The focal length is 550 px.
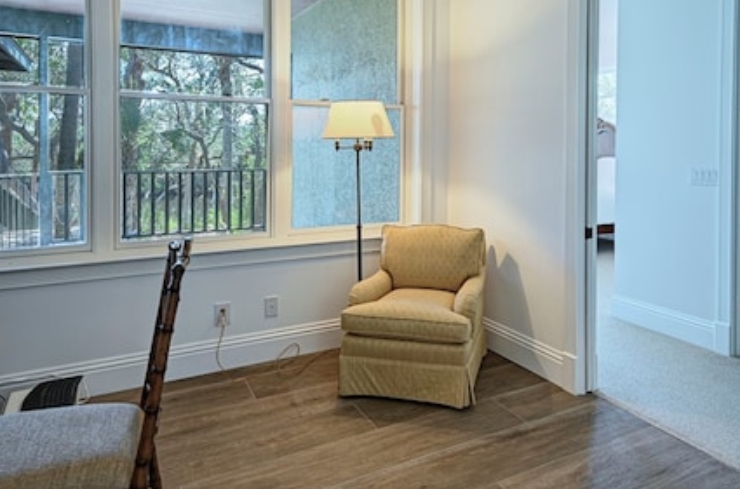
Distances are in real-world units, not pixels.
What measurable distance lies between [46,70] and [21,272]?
1.03 metres

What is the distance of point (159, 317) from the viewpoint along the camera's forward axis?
167 cm

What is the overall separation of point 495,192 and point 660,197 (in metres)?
1.35

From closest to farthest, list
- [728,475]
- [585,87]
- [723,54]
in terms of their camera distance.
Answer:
[728,475] → [585,87] → [723,54]

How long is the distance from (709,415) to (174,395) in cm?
274

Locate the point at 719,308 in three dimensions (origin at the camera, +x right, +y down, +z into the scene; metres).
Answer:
(2.29, 0.42, 3.45)

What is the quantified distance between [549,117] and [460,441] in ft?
5.69

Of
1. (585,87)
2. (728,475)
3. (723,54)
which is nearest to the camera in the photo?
(728,475)

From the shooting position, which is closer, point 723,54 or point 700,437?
point 700,437

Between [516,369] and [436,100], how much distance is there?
1852 millimetres

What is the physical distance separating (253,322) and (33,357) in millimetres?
1090

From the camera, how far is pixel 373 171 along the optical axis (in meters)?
3.81

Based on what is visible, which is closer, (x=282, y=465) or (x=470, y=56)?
(x=282, y=465)

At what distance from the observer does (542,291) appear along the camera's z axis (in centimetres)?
314

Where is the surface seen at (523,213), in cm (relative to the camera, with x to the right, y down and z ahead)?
(92, -19, 323)

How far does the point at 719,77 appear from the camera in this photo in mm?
3283

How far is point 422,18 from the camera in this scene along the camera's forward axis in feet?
12.0

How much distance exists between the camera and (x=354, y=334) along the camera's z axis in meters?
2.97

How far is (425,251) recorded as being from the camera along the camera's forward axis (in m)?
3.35

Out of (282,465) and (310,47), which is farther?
(310,47)

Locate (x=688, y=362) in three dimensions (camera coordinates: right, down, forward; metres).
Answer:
(1.98, 0.73, 3.32)

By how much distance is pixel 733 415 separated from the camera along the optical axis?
8.68 feet

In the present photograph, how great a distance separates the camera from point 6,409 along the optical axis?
2.71 m
